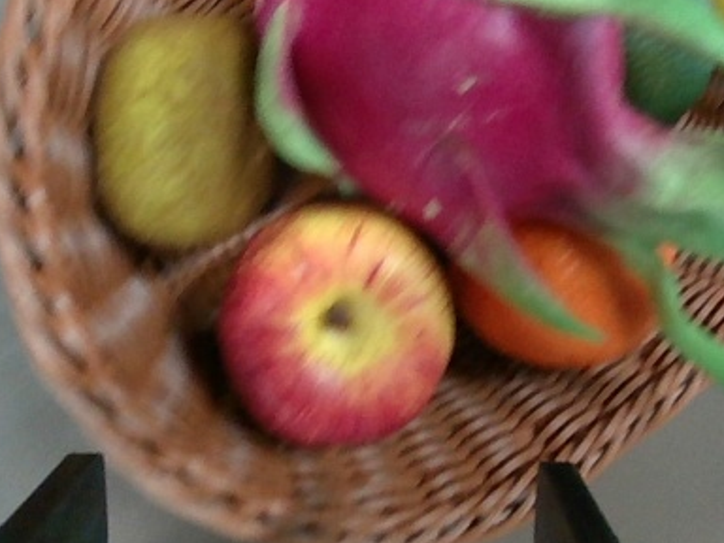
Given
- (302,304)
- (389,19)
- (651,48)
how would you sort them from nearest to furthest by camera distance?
(389,19) < (302,304) < (651,48)

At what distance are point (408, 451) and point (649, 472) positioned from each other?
0.468ft

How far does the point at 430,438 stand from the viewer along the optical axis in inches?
10.00

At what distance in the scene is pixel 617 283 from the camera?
22.4 cm

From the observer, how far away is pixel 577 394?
0.855ft

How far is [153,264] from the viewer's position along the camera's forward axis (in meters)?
0.236

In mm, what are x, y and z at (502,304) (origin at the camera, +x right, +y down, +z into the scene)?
(44, 10, 230)

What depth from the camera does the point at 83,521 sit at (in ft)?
0.469

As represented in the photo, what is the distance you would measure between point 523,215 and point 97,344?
0.122 m

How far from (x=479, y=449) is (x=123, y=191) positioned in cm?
14.4

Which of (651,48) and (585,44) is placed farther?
(651,48)

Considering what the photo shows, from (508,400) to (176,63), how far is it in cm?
16.2

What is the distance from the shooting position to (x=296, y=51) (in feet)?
0.624

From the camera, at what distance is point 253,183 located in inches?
8.26

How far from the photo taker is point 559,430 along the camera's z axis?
0.253 meters

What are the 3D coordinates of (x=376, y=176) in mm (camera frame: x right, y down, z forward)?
(4, -26, 199)

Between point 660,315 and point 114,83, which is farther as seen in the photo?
point 660,315

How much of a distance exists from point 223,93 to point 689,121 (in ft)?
0.690

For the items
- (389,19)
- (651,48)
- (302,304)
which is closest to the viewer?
(389,19)

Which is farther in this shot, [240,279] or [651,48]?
[651,48]

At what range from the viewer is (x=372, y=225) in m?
0.207

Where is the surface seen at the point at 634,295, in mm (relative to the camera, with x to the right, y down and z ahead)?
(85, 7, 228)

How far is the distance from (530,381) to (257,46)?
0.153 meters
